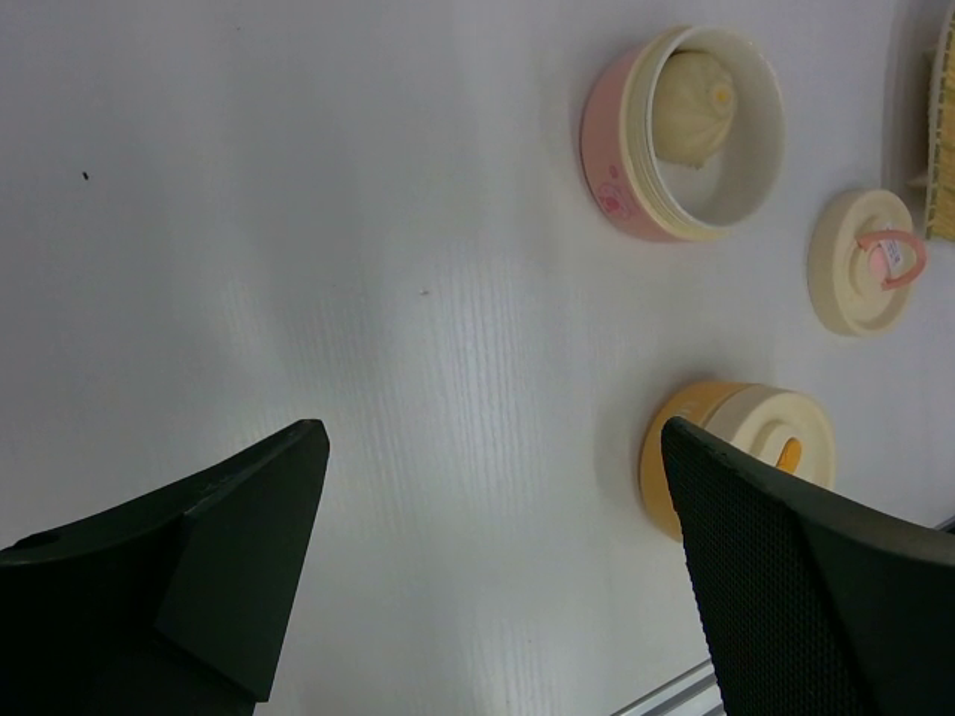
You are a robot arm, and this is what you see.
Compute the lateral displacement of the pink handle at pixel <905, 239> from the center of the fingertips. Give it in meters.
0.319 meters right
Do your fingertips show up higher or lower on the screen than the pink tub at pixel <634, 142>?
lower
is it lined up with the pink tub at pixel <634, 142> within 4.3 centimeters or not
no
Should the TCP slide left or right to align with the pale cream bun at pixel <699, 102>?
right
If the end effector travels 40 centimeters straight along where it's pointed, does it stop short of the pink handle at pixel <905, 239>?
no
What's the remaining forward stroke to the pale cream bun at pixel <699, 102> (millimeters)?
225 millimeters
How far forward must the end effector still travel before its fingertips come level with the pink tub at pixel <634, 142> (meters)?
0.194 meters
